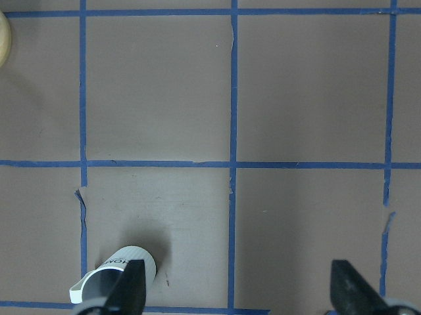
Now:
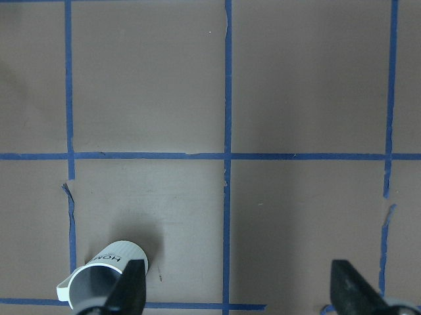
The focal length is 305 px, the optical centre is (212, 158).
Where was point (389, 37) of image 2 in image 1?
[388, 52]
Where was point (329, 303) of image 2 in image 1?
[331, 308]
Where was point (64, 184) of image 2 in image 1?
[77, 190]
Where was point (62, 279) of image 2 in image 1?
[74, 282]
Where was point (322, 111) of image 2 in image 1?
[324, 122]
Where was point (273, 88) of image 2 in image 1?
[277, 100]
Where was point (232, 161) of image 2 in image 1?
[237, 169]
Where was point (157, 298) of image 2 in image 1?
[164, 302]
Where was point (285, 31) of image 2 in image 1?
[288, 46]
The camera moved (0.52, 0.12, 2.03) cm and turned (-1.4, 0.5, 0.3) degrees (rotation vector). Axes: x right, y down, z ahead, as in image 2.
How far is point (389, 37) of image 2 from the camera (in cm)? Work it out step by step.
In image 1: (388, 52)
Lens distortion: small
With the camera's turn undone = (388, 52) rotated by (1.4, -0.5, -0.3) degrees = (385, 43)
Shift in y = 43 - 37 = 6 px, too small to triangulate
Depth by eye ≈ 44.5 cm
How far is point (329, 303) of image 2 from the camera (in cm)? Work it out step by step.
In image 1: (331, 308)
Lens distortion: small
With the camera's turn undone = (331, 308) rotated by (1.4, -0.5, -0.3) degrees = (327, 298)
Shift in y = 298 - 303 = -5 px, too small to triangulate
Depth by eye ≈ 47.6 cm
